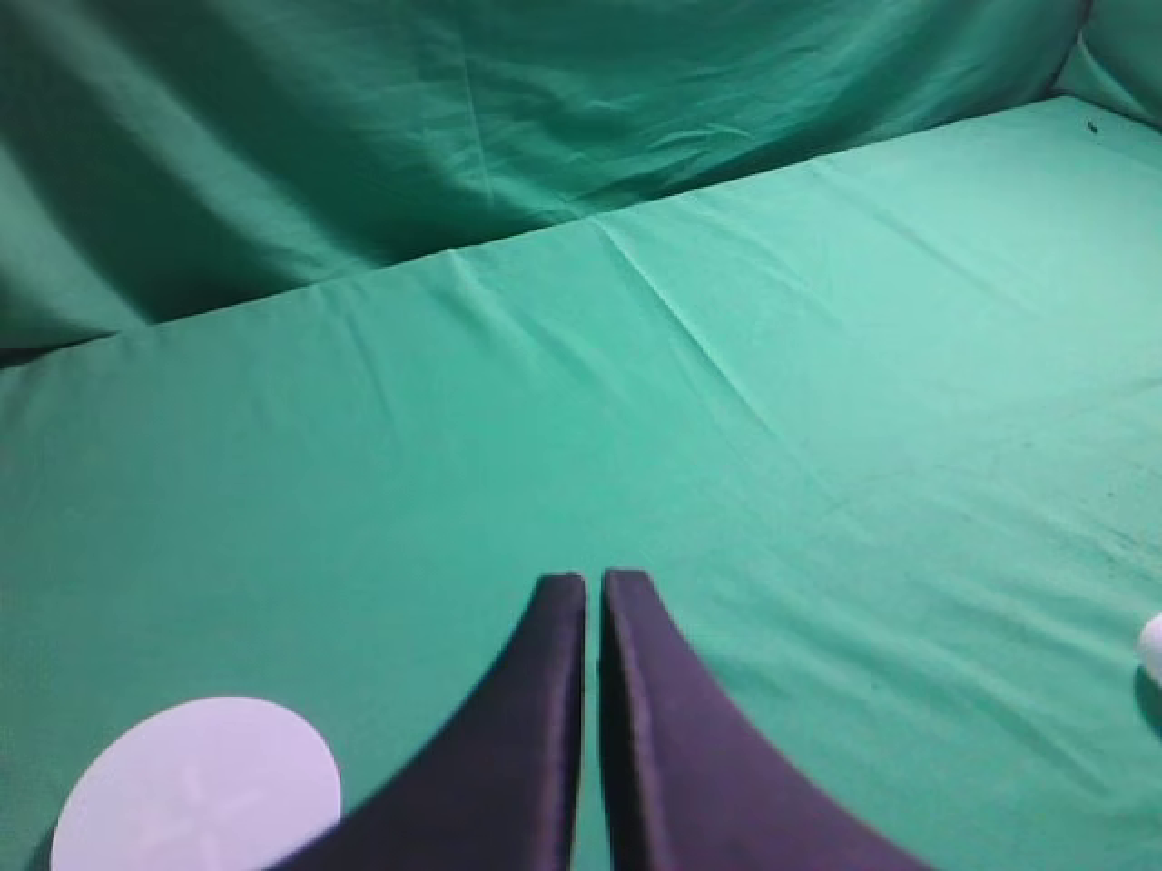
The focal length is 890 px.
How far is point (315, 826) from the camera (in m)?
0.39
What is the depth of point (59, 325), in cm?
65.4
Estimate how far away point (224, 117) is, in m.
0.64
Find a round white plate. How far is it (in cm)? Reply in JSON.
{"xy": [220, 784], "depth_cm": 40.7}
